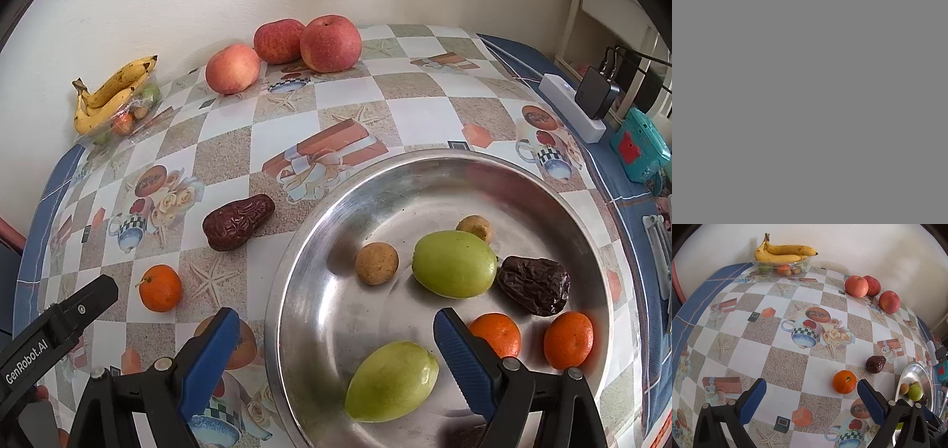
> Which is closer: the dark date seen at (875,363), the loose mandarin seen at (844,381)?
loose mandarin
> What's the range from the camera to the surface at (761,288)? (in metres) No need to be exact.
0.26
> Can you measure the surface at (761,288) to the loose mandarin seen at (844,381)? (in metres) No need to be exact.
0.29
